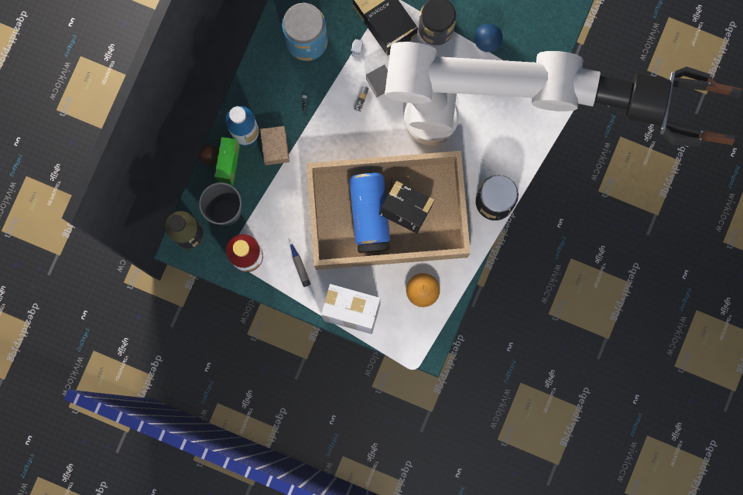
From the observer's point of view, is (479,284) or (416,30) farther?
(479,284)

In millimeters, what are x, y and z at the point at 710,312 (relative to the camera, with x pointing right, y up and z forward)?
(850, -164, 3647)

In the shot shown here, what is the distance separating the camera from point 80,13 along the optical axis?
3.747 meters

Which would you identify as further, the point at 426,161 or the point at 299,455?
the point at 299,455

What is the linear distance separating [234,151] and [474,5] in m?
0.572

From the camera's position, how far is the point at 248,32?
3.473 meters

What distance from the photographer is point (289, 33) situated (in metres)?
2.769

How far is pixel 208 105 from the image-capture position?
336.6cm

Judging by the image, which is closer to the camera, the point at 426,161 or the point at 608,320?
the point at 426,161

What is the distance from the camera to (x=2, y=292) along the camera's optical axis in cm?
366.1

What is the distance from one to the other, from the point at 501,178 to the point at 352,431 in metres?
1.080

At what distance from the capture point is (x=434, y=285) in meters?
2.794

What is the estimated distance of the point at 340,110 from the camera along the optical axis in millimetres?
2892

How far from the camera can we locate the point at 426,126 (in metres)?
2.747

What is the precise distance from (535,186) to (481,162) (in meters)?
0.834

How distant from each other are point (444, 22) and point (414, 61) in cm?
33.5

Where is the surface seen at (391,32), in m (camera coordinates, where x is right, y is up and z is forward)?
(0.039, 0.420, 2.844)
